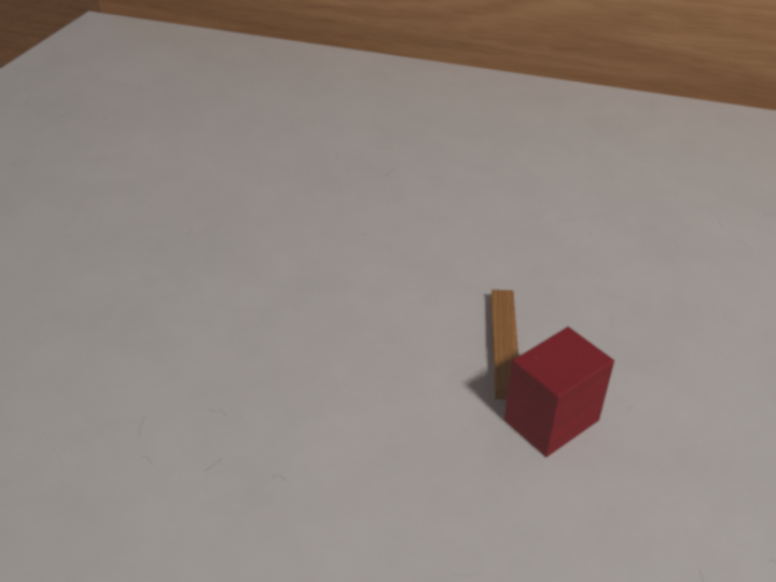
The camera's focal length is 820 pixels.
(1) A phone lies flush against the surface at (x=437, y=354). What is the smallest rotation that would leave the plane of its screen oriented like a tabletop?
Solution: approx. 0°
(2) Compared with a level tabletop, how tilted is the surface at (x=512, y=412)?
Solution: approx. 90°
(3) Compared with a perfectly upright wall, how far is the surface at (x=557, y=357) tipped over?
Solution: approx. 90°
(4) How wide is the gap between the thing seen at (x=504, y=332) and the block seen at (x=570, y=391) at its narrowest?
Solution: approx. 0.007 m
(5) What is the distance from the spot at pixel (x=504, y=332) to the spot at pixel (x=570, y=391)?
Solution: approx. 0.119 m
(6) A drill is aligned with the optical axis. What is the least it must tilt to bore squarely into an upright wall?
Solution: approx. 41°
